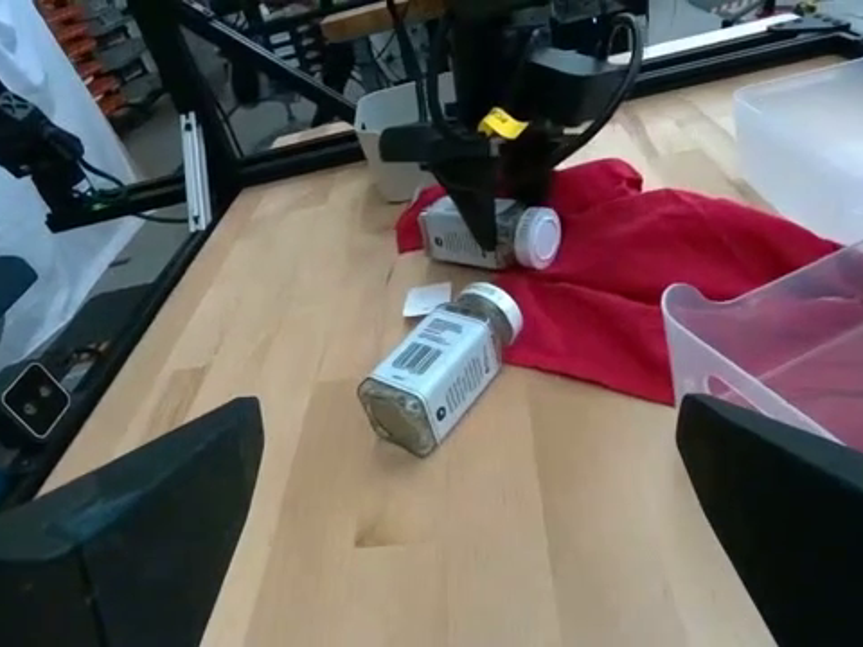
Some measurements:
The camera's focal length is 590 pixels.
(1) Nearer to the end effector: the white label at (441, 365) or the white cap at (536, 227)?
Solution: white label
